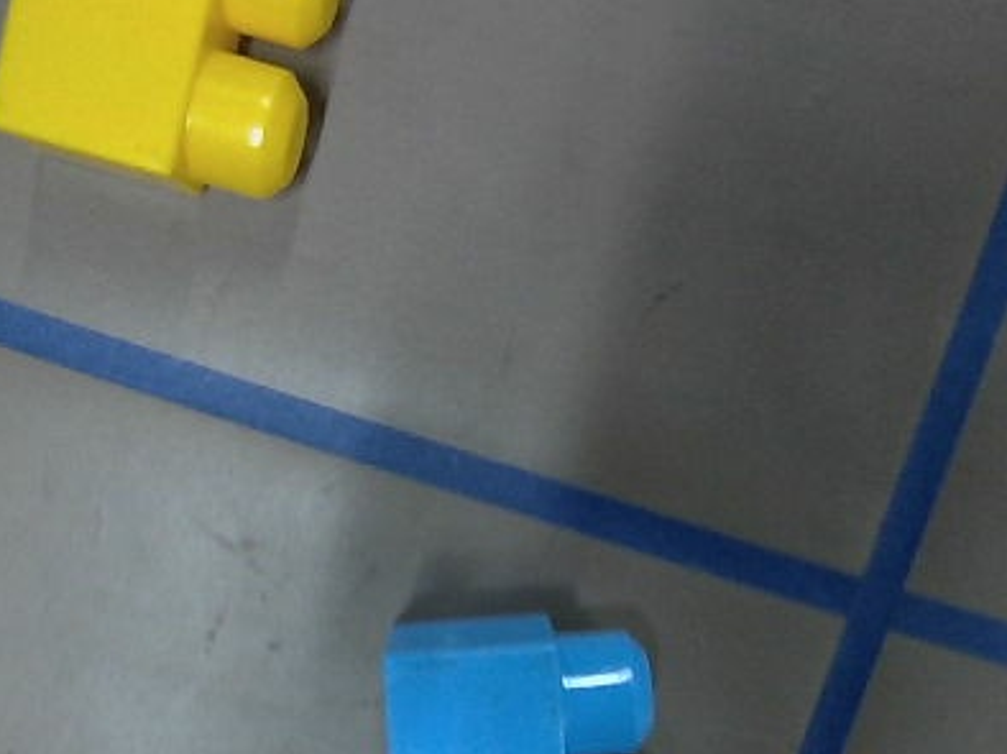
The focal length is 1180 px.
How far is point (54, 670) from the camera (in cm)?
27.9
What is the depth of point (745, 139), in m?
0.260
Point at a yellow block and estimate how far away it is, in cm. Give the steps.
Position in the image: (123, 67)
Edges: (11, 9), (279, 66)
Apparent span = √((279 - 11)² + (66 - 9)²) = 274 px
Actual span ≈ 5.1 cm
Distance from the camera = focal length × actual span / apparent span = 1180 × 5.1 / 274 = 22.0 cm
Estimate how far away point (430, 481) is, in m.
0.272
